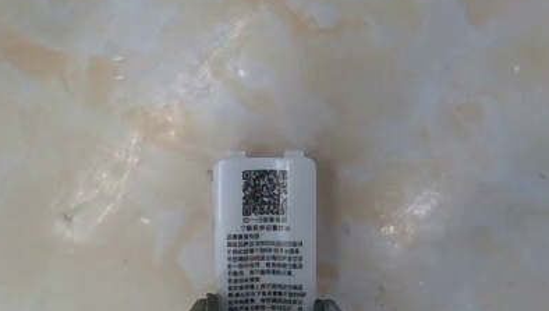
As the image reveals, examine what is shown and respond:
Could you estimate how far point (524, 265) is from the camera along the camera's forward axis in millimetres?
150

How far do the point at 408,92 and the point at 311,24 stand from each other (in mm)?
28

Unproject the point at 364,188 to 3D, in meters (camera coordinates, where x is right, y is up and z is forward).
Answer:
(0.022, -0.009, 0.149)

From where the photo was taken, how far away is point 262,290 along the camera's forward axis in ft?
0.47

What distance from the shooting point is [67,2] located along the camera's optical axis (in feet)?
0.47

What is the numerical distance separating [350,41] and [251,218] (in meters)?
0.05

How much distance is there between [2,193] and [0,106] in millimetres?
22

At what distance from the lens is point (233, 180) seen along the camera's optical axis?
13.9 centimetres

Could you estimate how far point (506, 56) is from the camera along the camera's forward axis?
14.1cm

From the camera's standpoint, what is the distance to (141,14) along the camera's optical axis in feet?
0.47

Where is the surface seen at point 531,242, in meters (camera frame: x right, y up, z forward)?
(0.065, -0.022, 0.149)

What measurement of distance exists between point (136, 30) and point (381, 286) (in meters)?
0.09

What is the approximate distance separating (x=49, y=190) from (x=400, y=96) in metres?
0.09

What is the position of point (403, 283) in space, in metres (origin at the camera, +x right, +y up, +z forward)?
(0.033, -0.033, 0.153)

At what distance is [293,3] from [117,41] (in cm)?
4.2

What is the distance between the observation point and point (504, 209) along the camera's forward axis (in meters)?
0.15

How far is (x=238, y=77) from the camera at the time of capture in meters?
0.14

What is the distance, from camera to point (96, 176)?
152 millimetres
